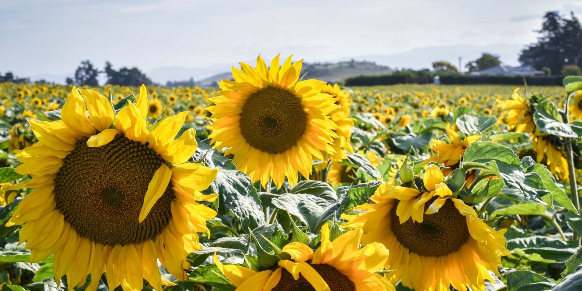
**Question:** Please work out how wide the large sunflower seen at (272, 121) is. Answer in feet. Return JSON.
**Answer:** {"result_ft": 0.8}

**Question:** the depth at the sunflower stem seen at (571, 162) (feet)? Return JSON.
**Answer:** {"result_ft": 4.6}

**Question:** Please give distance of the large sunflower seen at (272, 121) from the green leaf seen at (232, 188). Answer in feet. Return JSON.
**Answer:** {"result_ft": 0.5}

